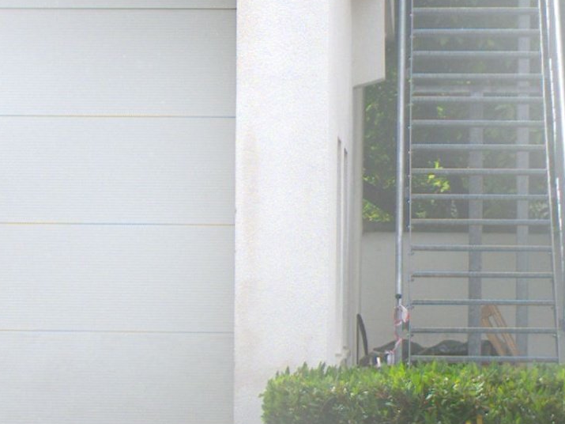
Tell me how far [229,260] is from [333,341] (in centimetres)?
108

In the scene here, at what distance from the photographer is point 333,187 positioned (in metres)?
14.6

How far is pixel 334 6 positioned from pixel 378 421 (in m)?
2.88

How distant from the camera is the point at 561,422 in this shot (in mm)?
12559

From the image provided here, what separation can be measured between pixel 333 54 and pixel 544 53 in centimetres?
868

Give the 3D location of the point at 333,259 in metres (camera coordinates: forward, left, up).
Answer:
(14.65, -0.27, -0.26)

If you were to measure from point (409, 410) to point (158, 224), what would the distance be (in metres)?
3.21

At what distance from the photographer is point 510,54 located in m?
25.5

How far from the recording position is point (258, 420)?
14.7 metres

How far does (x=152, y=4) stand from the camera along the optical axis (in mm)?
15485

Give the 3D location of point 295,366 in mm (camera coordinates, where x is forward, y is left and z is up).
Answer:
(14640, -74, -832)

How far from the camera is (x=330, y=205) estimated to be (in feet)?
48.1

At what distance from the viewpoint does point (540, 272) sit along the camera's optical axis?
23.2 m

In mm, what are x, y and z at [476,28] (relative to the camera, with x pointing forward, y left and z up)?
(25463, -1809, 1708)

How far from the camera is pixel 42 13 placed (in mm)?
15548

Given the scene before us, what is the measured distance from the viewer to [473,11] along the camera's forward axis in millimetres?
25607
